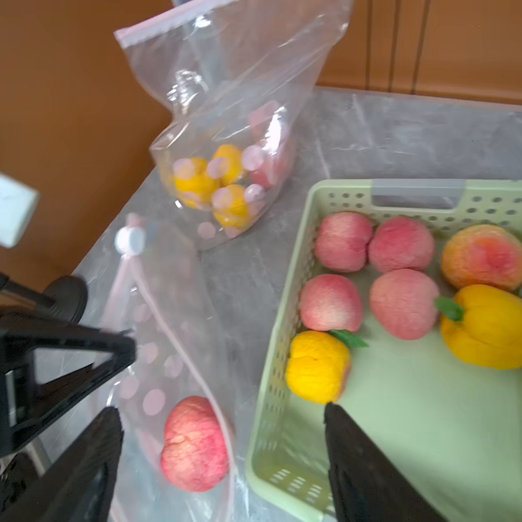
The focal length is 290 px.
How big is the sideways gap from the hand to the peach, and which way?
1: left 2 cm
2: right 2 cm
-> 1
wrist view, how much up or down to line the jaws with the peach?
1: down 12 cm
2: up 12 cm
-> 1
